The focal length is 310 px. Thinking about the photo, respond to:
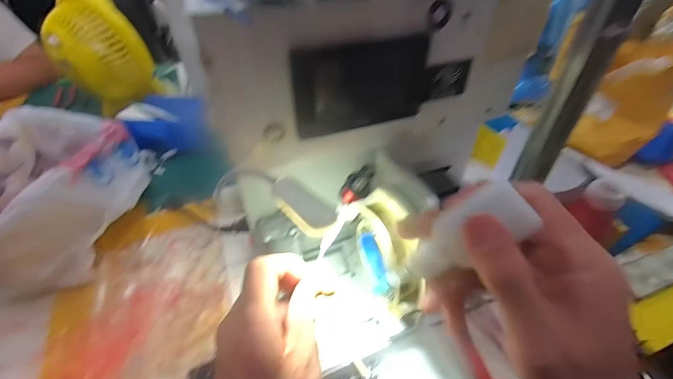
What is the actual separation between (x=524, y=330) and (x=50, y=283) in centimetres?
54.8

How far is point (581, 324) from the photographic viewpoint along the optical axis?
15.5cm

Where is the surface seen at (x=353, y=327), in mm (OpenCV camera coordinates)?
(20, 163, 369)

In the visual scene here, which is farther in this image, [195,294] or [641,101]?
[641,101]

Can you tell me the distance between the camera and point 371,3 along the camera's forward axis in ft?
0.85

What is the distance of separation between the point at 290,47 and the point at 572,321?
25.7 cm

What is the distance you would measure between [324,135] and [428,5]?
15.0 cm

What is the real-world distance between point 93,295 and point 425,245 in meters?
0.48

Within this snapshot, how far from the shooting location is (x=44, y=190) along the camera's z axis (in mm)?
403

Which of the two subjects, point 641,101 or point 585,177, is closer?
point 585,177

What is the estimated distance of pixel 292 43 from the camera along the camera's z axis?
25.2 cm

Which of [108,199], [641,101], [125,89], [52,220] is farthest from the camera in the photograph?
[125,89]

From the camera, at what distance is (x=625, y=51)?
23.14 inches

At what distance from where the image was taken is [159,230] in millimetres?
520

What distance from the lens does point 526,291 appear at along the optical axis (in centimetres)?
15.8

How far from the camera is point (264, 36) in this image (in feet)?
0.78

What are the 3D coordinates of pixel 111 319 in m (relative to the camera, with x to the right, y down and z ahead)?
(-0.294, 0.170, 0.409)

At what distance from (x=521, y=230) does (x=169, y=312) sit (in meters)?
0.43

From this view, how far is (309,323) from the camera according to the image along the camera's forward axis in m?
0.23

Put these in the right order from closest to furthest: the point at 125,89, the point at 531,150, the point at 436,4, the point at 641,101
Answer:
the point at 436,4 → the point at 531,150 → the point at 641,101 → the point at 125,89

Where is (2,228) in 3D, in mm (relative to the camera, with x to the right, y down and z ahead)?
(-388, 45, 362)

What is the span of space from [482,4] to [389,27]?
0.10m

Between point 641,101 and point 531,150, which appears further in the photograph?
point 641,101
